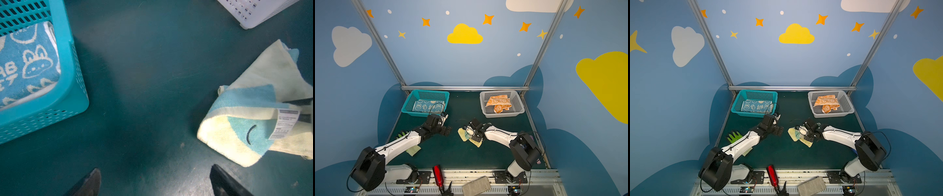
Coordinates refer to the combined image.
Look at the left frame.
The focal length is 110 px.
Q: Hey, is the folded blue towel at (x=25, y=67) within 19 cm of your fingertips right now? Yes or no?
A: No.
